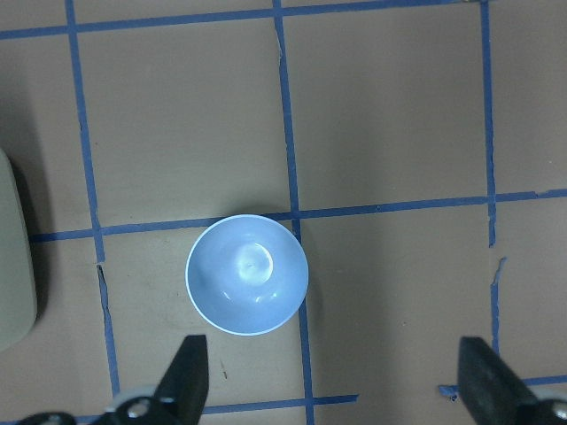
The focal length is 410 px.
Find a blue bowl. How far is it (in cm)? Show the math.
Location: (246, 274)
Edges: (185, 275), (307, 275)
Span in pixels = 307 - 185 = 122 px
True span ~ 13.5 cm
Depth = focal length * true span / span in pixels = 410 * 13.5 / 122 = 45.4 cm
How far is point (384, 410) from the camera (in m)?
0.527
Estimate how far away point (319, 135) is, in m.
0.493
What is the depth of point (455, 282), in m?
0.515
